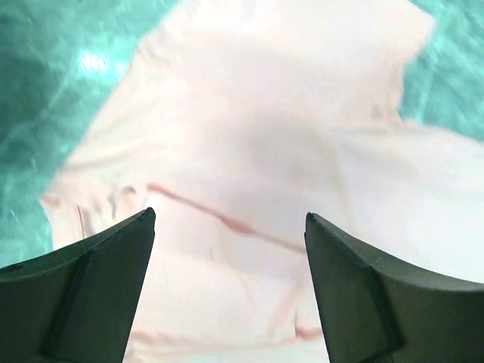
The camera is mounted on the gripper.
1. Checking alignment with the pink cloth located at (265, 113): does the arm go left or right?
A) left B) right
B
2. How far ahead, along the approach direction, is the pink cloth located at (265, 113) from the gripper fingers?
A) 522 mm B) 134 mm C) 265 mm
B
